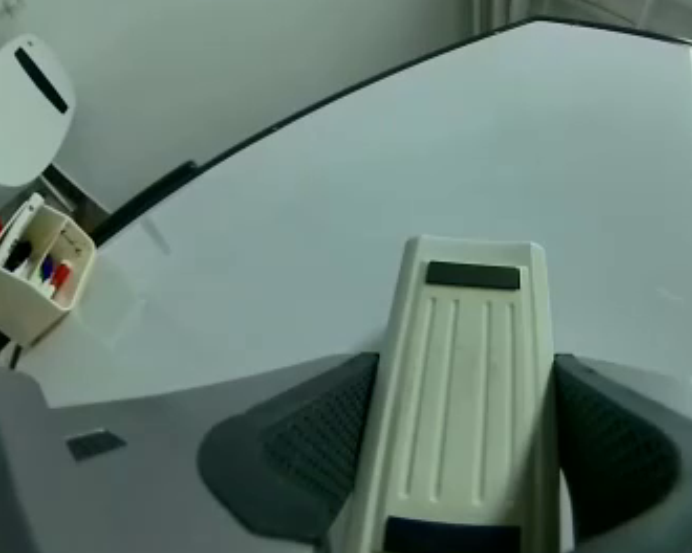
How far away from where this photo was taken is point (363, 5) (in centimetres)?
136.6

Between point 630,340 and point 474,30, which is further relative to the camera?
point 474,30

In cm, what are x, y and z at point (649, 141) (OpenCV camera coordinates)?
(19.1, -8.1, 12.8)

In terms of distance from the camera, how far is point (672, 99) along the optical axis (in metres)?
0.132

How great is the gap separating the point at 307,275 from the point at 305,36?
5.781 feet

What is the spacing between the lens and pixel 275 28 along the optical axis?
1.361 m

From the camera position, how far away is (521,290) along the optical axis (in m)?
0.090

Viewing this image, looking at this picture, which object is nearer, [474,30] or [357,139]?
[357,139]

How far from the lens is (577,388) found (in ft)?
0.228

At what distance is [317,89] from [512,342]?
6.481 feet

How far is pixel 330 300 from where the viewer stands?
0.178 m

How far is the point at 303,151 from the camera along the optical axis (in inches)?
12.09

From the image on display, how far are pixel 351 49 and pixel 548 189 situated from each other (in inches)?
74.21

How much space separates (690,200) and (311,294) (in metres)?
0.218

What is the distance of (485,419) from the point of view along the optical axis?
0.263 ft

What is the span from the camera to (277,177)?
0.296 meters

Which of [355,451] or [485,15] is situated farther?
[485,15]

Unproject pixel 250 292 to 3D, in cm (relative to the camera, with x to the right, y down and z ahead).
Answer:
(-5.9, 1.1, 21.2)

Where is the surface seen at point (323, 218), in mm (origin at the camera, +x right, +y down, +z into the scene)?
(-16, -39, 223)

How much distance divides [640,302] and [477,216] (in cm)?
9.6

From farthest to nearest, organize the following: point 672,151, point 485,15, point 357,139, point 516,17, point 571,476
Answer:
point 485,15 > point 516,17 > point 357,139 > point 672,151 > point 571,476

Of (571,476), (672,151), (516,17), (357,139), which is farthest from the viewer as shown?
(516,17)

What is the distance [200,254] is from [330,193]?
0.119 meters
